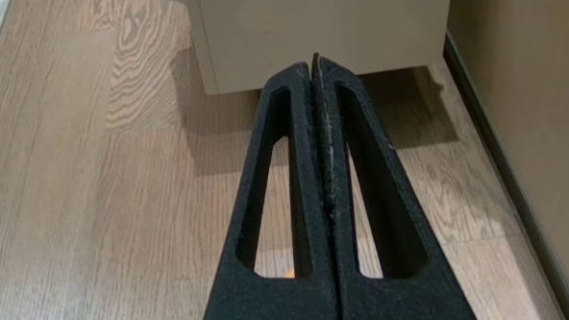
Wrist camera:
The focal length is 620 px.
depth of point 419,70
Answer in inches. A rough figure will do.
Approximately 43 inches
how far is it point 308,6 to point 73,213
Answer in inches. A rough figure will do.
Approximately 19 inches
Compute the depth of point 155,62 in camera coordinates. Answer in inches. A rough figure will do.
Approximately 46 inches
